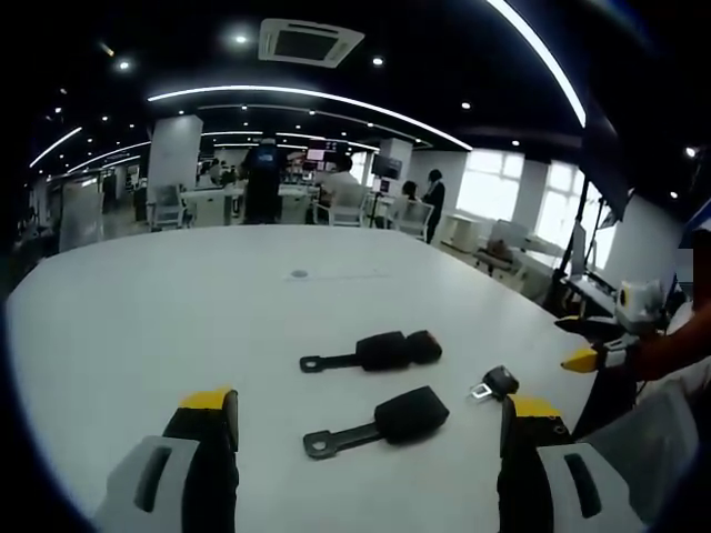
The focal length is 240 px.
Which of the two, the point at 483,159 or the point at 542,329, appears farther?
the point at 483,159

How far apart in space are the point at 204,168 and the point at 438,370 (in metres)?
5.220

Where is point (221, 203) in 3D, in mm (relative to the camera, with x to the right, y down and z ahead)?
(-1840, -1045, 2445)

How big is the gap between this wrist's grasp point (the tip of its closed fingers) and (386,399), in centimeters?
17.0

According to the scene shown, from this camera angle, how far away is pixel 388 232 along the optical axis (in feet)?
4.033

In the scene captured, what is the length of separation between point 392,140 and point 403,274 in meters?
6.365

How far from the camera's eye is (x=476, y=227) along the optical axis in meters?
4.256

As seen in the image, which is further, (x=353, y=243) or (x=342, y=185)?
(x=342, y=185)

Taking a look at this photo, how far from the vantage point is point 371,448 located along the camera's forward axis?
19.9 centimetres

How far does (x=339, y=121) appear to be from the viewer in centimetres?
500.9

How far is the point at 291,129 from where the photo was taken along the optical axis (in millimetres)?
5031

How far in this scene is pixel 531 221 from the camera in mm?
3821

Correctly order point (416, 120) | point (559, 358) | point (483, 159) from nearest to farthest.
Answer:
point (559, 358) → point (416, 120) → point (483, 159)

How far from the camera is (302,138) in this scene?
5.233 meters

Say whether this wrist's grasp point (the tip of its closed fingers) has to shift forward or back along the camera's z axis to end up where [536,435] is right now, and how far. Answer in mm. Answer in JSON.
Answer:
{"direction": "back", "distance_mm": 59}

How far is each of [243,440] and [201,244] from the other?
0.686m

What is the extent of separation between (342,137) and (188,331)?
6.798m

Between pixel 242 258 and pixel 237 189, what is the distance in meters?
2.587

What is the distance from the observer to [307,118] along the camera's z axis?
469.5cm

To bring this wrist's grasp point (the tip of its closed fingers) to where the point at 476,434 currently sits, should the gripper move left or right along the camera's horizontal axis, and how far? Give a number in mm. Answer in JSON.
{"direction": "right", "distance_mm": 128}

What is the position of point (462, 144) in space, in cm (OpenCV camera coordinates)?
(237.3, -348.6, 470.1)

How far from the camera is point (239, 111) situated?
3.753 m

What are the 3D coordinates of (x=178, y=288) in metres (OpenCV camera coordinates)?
(-0.401, 0.005, 0.384)

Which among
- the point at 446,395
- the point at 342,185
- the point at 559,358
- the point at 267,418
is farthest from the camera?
the point at 342,185

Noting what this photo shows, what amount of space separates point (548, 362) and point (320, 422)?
1.483 ft

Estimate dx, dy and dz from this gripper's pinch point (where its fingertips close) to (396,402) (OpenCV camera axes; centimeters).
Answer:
(2.8, 6.6, 11.4)

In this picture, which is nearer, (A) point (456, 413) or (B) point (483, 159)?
(A) point (456, 413)
